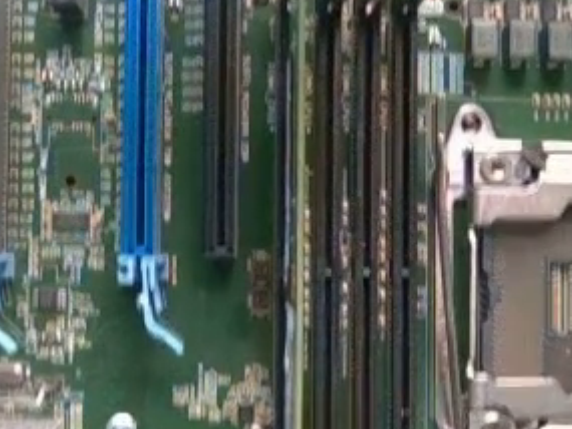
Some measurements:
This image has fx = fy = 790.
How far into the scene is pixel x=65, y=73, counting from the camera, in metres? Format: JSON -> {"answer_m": 0.211}
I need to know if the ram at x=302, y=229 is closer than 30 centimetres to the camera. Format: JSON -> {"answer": true}
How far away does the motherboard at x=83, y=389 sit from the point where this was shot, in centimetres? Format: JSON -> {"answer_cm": 20.9}
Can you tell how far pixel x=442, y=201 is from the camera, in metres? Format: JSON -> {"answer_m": 0.212}
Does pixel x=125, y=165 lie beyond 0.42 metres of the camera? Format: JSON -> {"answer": false}
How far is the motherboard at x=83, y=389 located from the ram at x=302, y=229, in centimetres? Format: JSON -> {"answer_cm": 7.2}
